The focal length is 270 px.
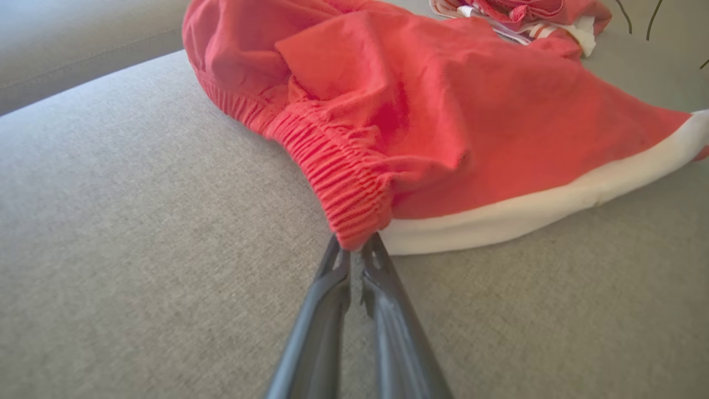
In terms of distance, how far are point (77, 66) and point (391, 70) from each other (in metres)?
0.455

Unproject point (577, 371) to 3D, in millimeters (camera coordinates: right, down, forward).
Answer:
(82, 59, 95)

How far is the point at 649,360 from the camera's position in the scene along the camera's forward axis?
0.336 feet

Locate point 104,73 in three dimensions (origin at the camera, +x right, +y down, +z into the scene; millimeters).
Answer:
(-340, -187, 349)

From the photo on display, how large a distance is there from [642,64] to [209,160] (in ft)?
1.477

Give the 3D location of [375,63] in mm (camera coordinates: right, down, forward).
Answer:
(8, -60, 109)

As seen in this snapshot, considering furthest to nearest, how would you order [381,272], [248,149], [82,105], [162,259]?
[82,105]
[248,149]
[162,259]
[381,272]

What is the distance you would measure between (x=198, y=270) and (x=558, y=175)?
6.57 inches

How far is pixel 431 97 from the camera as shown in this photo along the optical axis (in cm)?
10.2

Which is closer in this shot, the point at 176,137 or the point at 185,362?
the point at 185,362

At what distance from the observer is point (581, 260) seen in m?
0.122

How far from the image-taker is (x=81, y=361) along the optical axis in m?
0.081

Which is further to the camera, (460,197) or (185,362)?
(460,197)

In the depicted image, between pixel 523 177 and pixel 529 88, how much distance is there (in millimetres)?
43

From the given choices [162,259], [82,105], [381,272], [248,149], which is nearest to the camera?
[381,272]

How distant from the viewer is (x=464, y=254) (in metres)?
0.116

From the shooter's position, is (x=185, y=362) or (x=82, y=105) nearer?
(x=185, y=362)

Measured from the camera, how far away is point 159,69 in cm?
20.6

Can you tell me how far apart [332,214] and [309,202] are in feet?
0.126

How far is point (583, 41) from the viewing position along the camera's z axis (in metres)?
0.255

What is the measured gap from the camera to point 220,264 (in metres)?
0.103

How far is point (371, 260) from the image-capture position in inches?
3.46

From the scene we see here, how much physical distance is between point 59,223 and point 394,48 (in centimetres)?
16.4
